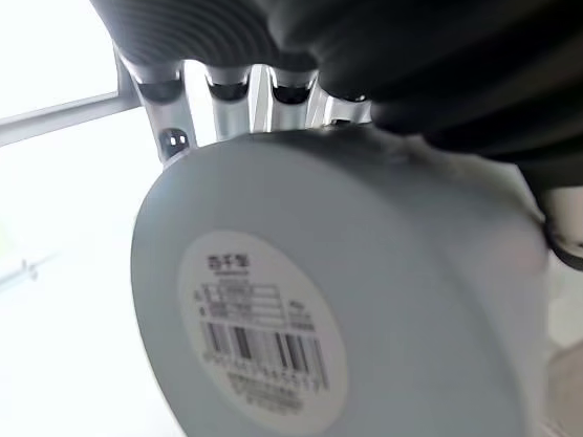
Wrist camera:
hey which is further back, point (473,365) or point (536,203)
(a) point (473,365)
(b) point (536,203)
(b)

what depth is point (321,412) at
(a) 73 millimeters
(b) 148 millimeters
(a)

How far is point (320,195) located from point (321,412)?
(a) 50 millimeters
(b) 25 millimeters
(a)

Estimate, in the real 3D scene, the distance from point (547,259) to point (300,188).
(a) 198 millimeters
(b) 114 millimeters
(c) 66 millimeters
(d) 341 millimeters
(c)

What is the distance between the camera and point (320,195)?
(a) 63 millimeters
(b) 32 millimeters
(a)

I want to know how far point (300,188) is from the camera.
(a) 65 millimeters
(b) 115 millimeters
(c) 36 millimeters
(a)

